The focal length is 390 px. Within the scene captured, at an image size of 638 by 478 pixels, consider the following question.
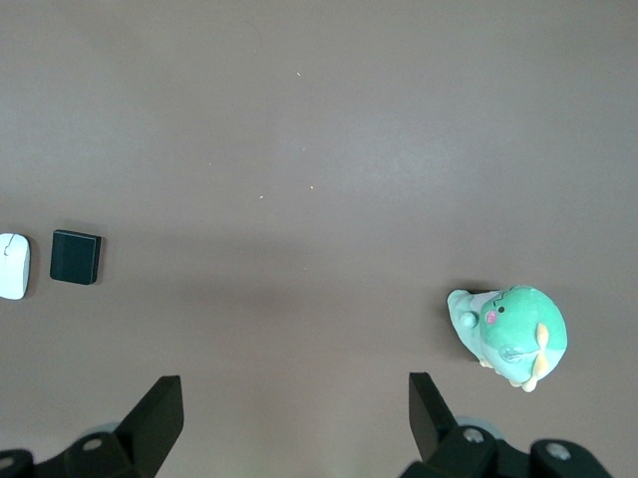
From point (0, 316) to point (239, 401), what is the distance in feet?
1.457

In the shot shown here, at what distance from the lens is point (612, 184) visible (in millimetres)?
612

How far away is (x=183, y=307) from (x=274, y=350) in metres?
0.171

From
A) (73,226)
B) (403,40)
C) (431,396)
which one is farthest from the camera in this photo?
(73,226)

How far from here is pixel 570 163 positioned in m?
0.610

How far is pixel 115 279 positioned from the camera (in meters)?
0.654

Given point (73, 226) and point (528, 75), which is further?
point (73, 226)

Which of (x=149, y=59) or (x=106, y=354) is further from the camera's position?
(x=106, y=354)

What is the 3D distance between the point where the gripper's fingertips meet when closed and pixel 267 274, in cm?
48.8

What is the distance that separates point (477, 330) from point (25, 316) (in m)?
0.748

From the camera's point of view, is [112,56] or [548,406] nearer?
[112,56]

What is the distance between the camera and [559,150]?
608 mm

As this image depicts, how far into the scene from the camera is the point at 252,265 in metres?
0.644

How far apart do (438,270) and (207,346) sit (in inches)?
16.21

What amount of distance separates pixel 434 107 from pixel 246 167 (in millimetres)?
313

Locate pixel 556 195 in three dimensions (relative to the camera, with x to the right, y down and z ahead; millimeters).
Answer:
(379, -72, 617)

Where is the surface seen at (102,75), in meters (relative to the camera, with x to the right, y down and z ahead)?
(-0.351, -0.265, 0.612)

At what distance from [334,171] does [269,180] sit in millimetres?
106

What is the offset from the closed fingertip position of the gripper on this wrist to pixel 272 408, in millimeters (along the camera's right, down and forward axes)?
(-75, 237, 512)

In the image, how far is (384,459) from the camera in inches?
26.88

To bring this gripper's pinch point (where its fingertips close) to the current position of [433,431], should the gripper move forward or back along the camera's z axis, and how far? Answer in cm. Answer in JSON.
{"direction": "back", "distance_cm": 4.8}

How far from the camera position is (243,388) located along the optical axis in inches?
26.46

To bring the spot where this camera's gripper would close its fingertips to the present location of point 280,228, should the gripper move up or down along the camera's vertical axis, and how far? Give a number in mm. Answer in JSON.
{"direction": "up", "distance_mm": 79}

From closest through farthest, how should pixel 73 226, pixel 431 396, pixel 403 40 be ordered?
pixel 431 396
pixel 403 40
pixel 73 226

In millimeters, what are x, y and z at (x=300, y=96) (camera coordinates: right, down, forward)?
(-33, -228, 608)

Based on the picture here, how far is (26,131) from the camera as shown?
627 mm

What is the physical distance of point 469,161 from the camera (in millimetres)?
614
